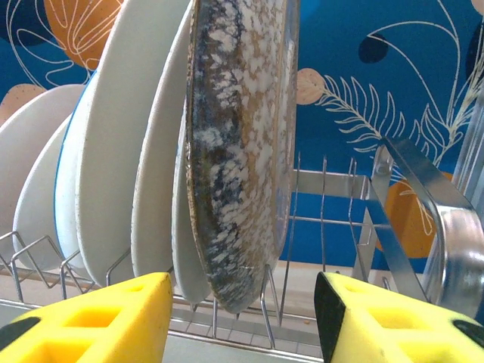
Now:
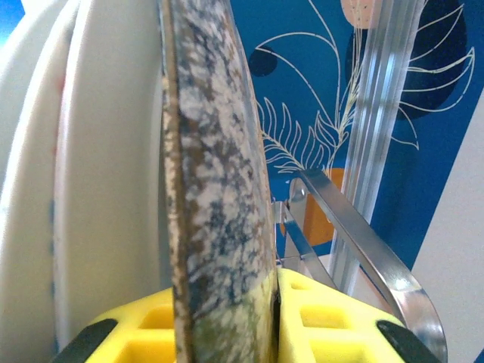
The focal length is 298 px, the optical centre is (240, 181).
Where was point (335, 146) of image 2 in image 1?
[444, 146]
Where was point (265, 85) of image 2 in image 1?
[371, 71]
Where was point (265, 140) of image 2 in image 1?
[362, 127]
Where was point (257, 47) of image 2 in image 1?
[369, 34]
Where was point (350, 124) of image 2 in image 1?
[466, 124]
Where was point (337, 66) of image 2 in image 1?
[457, 58]
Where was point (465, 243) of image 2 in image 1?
out of view
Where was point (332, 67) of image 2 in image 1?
[450, 59]
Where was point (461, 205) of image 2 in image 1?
out of view
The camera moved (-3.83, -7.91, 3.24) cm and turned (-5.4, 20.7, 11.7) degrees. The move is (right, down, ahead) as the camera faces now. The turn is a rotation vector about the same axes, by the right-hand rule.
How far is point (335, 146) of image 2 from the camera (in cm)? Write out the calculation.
Match in image 1: (444, 146)
Lens distortion: small
Without the rotation = (444, 146) rotated by (5.4, -20.7, -11.7) degrees = (304, 99)
Disparity in y = 99 - 146 = -47 px
Pixels from centre = 99 - 181 = -82 px
Depth = (focal length * move down - pixels from centre * move ahead) / disparity = (298 * (-7.91) - (-82) * 3.24) / (-47) = (-2357.18 - (-265.68)) / (-47) = -2091.5 / (-47) = 44.5 cm
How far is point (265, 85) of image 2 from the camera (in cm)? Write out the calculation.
Match in image 1: (371, 71)
Lens distortion: small
Without the rotation = (371, 71) rotated by (5.4, -20.7, -11.7) degrees = (233, 34)
Disparity in y = 34 - 85 = -51 px
Pixels from centre = 34 - 181 = -147 px
Depth = (focal length * move down - pixels from centre * move ahead) / disparity = (298 * (-7.91) - (-147) * 3.24) / (-51) = (-2357.18 - (-476.28)) / (-51) = -1880.9 / (-51) = 36.9 cm
